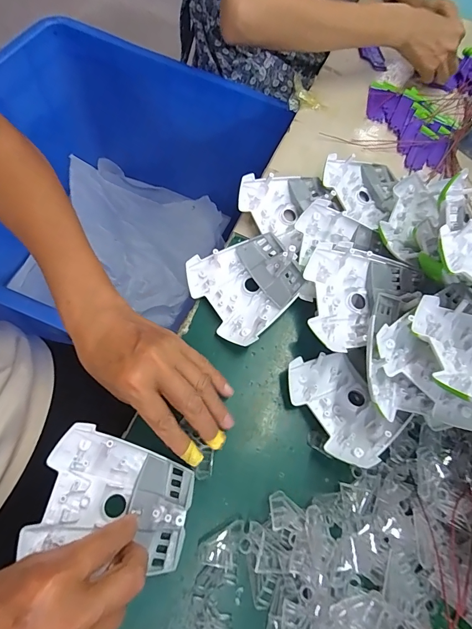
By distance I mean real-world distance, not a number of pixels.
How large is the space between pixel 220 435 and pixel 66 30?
71.2cm

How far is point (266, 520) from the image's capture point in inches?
12.12

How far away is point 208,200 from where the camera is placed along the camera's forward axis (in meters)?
0.850

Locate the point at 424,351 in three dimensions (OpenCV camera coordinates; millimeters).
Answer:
(165, 31, 317)

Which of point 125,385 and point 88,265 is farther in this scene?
point 88,265

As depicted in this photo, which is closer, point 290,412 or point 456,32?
point 290,412

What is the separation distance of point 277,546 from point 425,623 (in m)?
0.112

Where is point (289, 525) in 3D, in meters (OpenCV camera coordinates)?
(0.042, 0.161, 0.295)

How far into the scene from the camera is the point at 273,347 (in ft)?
1.187

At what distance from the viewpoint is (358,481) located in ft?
1.025

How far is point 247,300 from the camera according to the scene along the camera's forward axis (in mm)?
370

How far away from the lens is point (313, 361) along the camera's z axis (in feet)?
1.139

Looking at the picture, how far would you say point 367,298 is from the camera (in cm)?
36.0

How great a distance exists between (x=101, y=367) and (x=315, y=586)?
22.3 cm

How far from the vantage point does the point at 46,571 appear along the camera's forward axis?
0.697ft

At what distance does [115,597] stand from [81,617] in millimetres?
20

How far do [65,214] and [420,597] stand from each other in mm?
423

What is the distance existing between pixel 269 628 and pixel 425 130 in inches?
22.92

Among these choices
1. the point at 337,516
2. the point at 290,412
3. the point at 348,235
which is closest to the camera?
the point at 337,516

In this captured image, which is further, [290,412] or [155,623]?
[290,412]

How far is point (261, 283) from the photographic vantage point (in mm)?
368

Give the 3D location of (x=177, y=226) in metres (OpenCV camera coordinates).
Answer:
(-0.139, -0.215, 0.859)

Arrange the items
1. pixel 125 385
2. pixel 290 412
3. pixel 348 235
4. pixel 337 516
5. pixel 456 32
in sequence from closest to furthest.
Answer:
pixel 125 385 < pixel 337 516 < pixel 290 412 < pixel 348 235 < pixel 456 32
